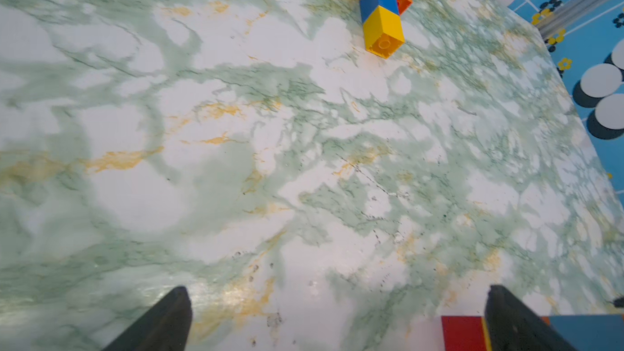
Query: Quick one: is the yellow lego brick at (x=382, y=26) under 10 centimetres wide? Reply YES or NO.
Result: YES
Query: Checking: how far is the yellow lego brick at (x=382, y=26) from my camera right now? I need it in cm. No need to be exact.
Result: Approx. 33 centimetres
